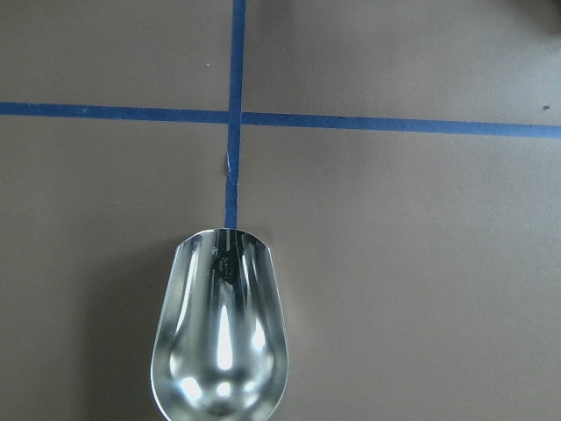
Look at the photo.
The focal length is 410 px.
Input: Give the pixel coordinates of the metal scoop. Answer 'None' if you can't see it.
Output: (218, 347)
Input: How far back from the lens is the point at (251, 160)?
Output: 32.8 cm
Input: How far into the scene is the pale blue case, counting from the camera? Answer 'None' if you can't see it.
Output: None
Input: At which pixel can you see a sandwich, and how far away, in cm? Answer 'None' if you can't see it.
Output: None
